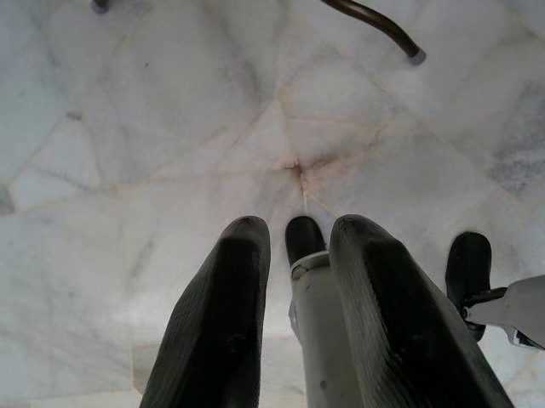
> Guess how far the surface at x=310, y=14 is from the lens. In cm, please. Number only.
66.6
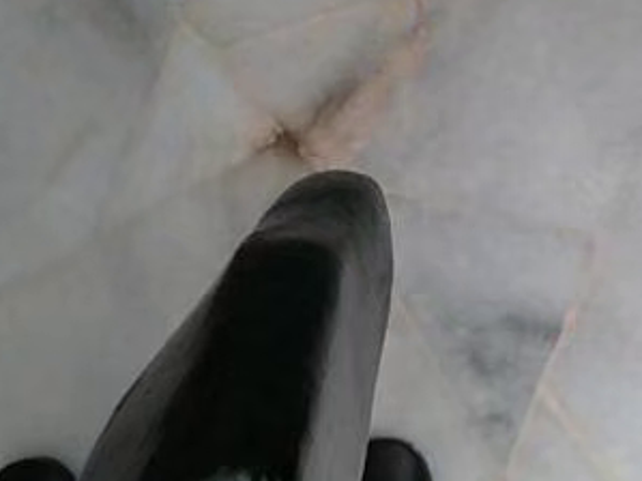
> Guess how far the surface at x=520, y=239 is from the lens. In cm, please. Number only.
66.7
